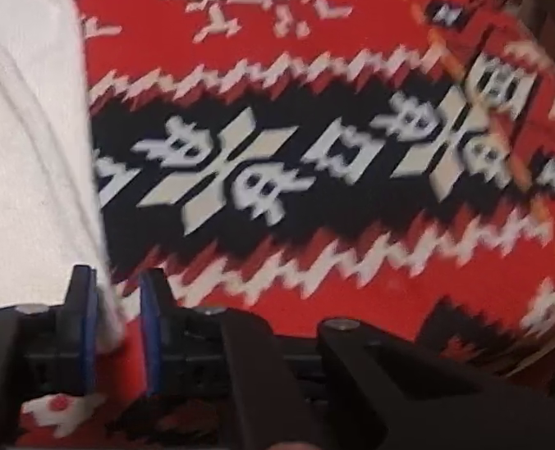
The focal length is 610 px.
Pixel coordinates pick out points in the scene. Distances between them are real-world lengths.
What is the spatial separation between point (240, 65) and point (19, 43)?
0.095 m

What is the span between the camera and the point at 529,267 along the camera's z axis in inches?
8.08

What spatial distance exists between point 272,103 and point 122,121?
0.196 ft

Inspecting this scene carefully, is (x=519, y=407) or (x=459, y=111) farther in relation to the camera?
(x=459, y=111)

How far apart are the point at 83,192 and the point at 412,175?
120 millimetres

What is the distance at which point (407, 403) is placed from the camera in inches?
2.84

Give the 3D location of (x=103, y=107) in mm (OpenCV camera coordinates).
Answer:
(-68, -46, 230)

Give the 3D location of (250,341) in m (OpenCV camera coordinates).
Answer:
(-0.003, 0.017, 0.090)

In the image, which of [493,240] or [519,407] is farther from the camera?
[493,240]

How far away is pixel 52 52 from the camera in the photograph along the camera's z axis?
0.758ft

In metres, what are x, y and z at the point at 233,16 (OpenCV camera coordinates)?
(-0.018, -0.096, 0.271)

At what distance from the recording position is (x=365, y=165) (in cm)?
22.6

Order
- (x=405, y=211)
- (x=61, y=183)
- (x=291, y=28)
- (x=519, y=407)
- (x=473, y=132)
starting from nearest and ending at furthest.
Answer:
(x=519, y=407)
(x=61, y=183)
(x=405, y=211)
(x=473, y=132)
(x=291, y=28)

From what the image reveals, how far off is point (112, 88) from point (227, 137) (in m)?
0.054

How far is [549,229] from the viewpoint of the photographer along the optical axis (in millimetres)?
216

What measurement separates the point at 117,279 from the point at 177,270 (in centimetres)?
1.9

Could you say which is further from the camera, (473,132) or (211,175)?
(473,132)

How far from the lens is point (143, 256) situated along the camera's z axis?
194 mm

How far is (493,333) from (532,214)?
0.054m

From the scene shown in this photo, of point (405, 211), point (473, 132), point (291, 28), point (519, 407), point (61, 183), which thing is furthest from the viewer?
point (291, 28)

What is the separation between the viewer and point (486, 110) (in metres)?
0.251

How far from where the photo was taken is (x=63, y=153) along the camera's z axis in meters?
0.203

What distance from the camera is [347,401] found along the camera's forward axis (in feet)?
0.265
